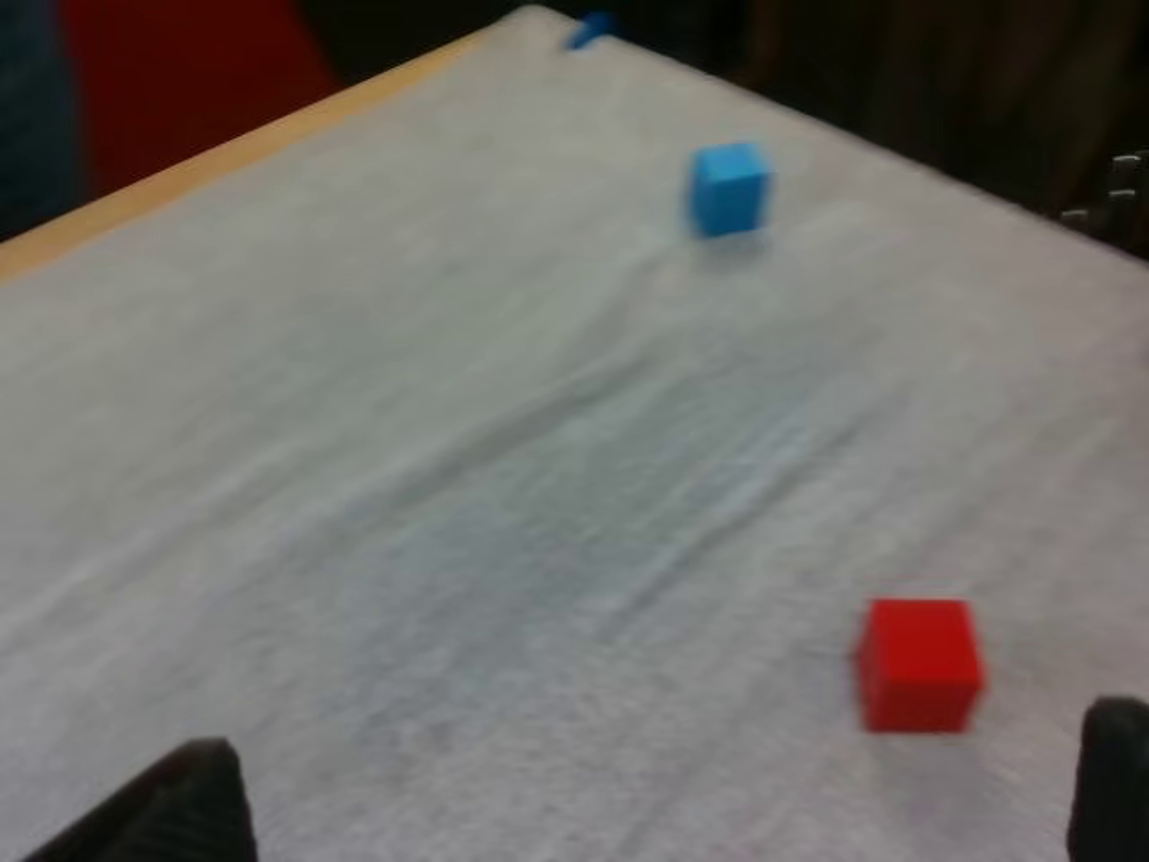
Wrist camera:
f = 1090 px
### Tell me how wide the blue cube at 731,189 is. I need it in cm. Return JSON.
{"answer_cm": 4.7}

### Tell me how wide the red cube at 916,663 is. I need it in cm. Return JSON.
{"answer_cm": 4.9}

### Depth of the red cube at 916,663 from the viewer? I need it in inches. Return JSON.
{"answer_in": 16.1}

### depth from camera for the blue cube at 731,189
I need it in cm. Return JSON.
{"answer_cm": 64.8}

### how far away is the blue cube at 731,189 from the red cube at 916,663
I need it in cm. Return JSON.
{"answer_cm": 33.6}

